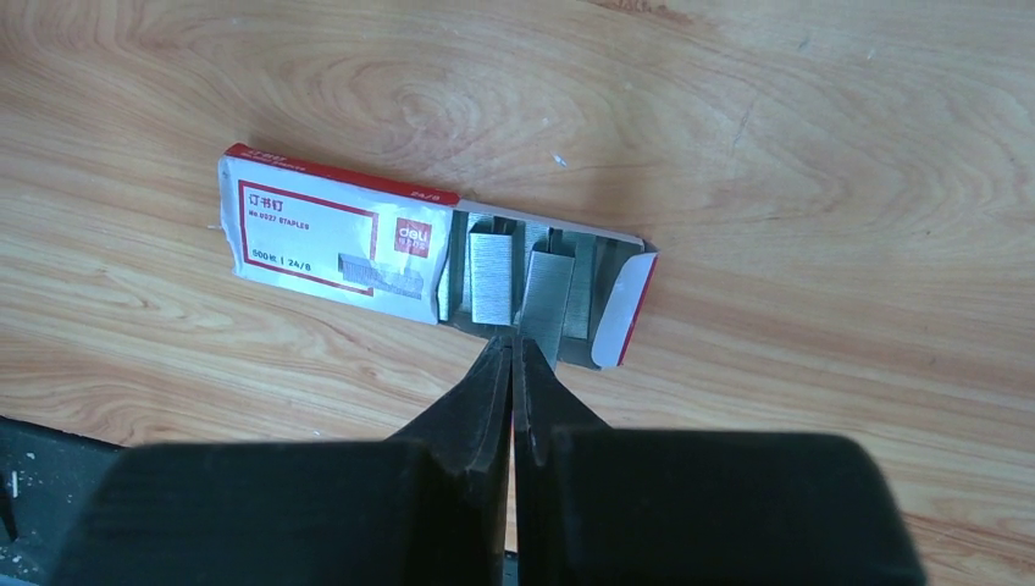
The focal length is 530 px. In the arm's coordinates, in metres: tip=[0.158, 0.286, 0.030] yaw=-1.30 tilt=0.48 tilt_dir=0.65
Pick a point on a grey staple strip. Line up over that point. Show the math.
Grey staple strip: at (551, 267)
Spot straight below the gripper: (505, 321)
Error right in the picture ≈ 0.016 m
Error up in the picture ≈ 0.025 m
Picture right, in the arm's axes = (cos(yaw), sin(yaw)) = (cos(-1.30), sin(-1.30)) = (0.267, -0.964)
Picture up, in the arm's axes = (-sin(yaw), cos(yaw)) = (0.964, 0.267)
Move = error right × picture right + error up × picture up = 0.016 × (0.267, -0.964) + 0.025 × (0.964, 0.267) = (0.028, -0.009) m
New position = tip + move = (0.158, 0.286) + (0.028, -0.009) = (0.186, 0.277) m
Distance to move = √(0.028² + (-0.009)²) = 0.029 m
Already lined up (within 0.02 m)? 0.029 ≥ 0.02, so no
